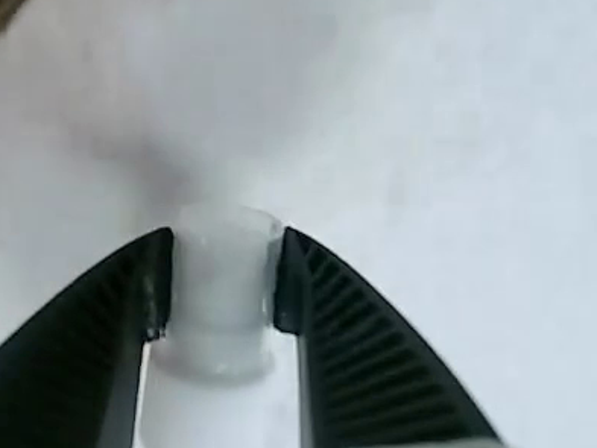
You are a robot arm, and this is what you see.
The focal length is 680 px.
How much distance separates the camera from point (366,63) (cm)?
14.1 cm or so.
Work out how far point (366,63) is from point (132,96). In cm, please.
The distance is about 4.8 cm.
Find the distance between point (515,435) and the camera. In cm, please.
19.2 cm from the camera.
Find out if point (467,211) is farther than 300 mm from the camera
no
